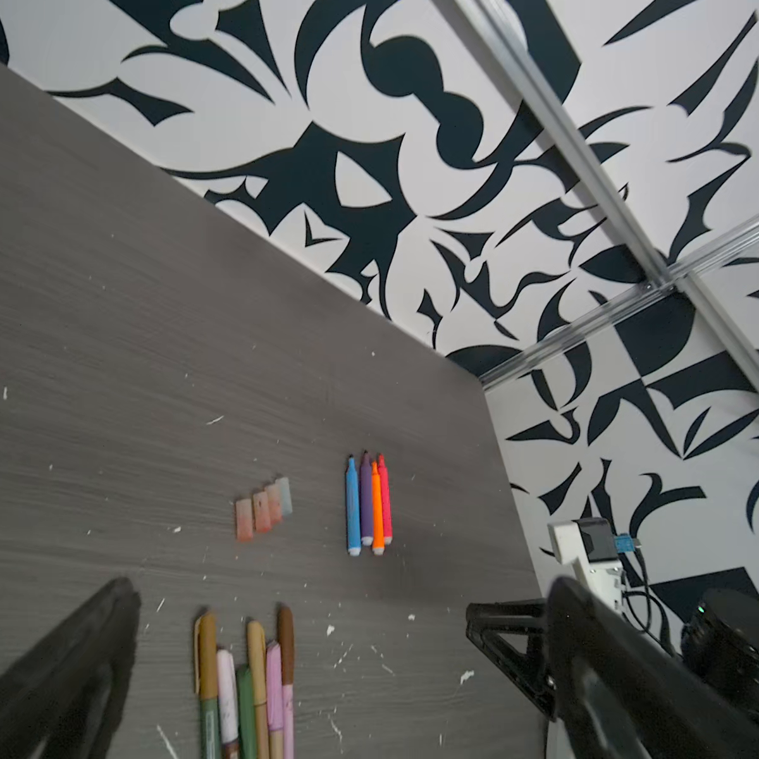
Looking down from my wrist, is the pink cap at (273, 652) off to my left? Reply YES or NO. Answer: YES.
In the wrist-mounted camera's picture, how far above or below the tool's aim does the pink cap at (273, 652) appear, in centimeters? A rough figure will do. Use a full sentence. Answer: Aligning the fingers with the pink cap at (273, 652), as seen in the wrist camera, takes a vertical move of 30 centimetres down.
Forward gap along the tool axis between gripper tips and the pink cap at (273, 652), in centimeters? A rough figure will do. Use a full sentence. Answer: The pink cap at (273, 652) lies ahead of the gripper tips, along the gripper axis, by 17 centimetres.
